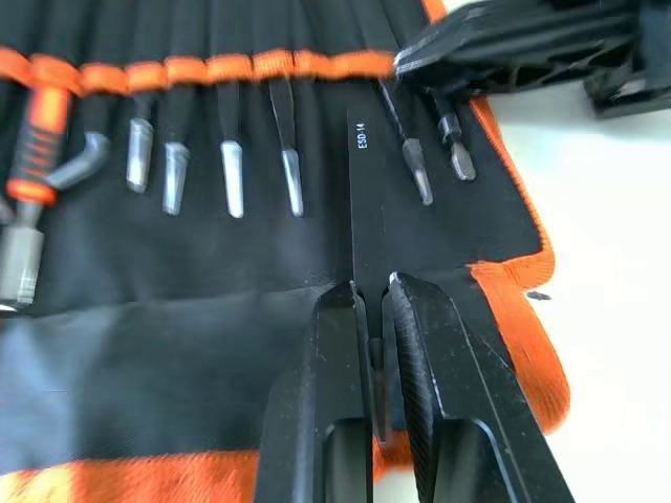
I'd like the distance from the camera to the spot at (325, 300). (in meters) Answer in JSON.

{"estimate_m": 0.088}

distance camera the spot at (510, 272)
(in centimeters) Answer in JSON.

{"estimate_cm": 12.4}

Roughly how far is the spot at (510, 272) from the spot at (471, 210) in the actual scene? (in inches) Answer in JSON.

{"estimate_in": 1.0}

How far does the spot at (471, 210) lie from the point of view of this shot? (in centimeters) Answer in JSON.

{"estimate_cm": 13.6}

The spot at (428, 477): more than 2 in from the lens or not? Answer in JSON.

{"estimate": true}

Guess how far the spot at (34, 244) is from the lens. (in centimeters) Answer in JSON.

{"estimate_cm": 11.5}

